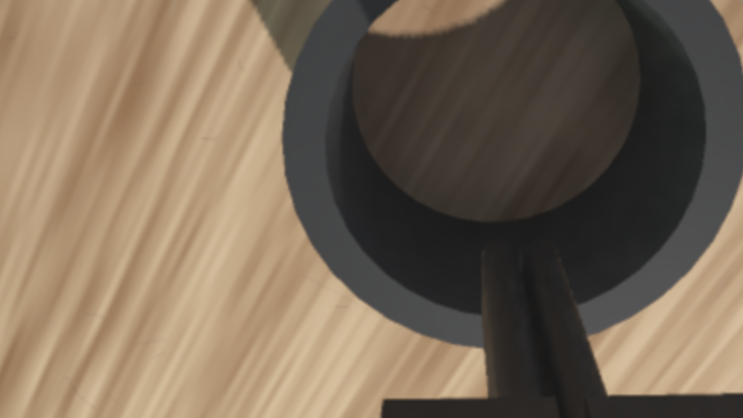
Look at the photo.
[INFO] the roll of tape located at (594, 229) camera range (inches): 6.8
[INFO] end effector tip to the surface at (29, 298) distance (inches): 6.5
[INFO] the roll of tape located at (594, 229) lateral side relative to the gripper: right
